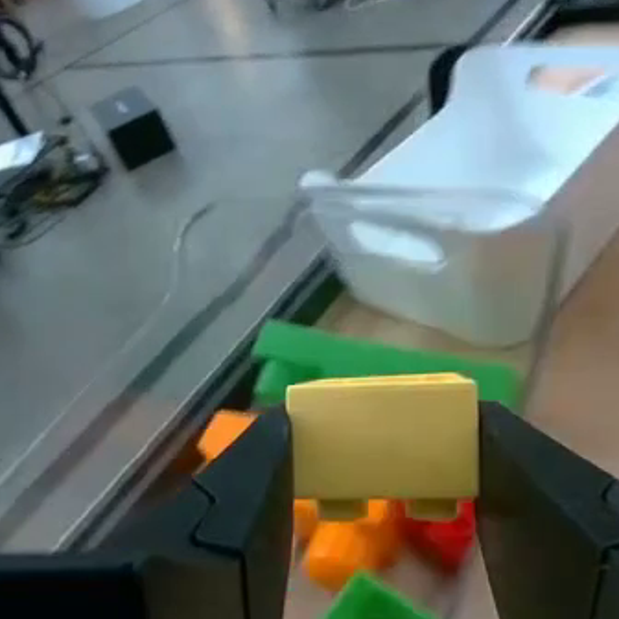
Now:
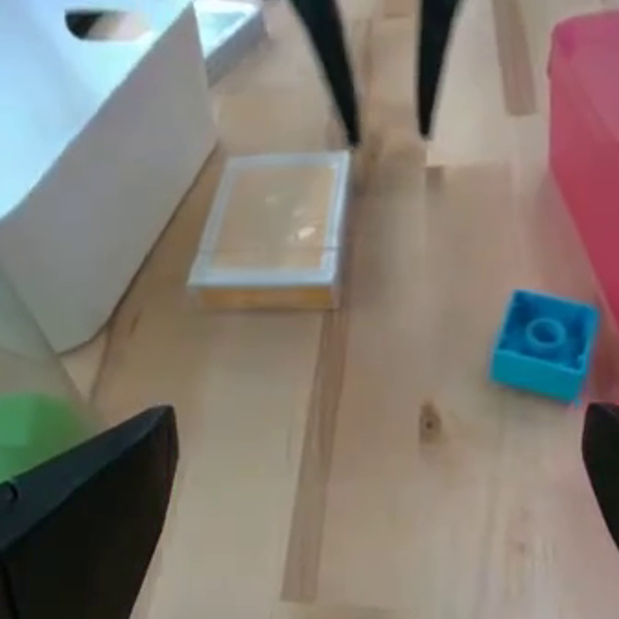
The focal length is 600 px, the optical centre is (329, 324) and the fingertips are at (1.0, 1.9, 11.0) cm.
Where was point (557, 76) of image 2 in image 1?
out of view
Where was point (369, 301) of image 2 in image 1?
out of view
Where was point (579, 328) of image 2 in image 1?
out of view
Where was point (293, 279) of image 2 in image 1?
out of view
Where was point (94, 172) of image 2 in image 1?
[573, 201]
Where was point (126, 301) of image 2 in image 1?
[555, 319]
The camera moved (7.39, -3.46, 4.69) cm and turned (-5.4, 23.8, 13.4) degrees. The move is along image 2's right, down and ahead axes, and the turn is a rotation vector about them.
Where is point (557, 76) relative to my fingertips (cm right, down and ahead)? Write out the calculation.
In image 1: out of view, so can't triangulate
Estimated depth ≈ 27.0 cm
Right of the camera ≈ 10.4 cm
Down from the camera ≈ -11.3 cm
Offset = (right, down, depth) - fingertips = (10.4, -11.3, 27.0) - (1.0, 1.9, 11.0) = (9.4, -13.2, 16.0) cm
Between the fingers? no
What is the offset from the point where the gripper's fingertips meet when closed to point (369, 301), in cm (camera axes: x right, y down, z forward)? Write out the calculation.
In image 1: out of view, so can't triangulate
Estimated depth ≈ 26.8 cm
Right of the camera = (x - centre x) × depth / focal length = (369 - 329) × 26.8 / 600 = 1.8 cm
Down from the camera = (y - centre y) × depth / focal length = (301 - 324) × 26.8 / 600 = -1.0 cm
Offset = (right, down, depth) - fingertips = (1.8, -1.0, 26.8) - (1.0, 1.9, 11.0) = (0.8, -2.9, 15.8) cm
Between the fingers? no
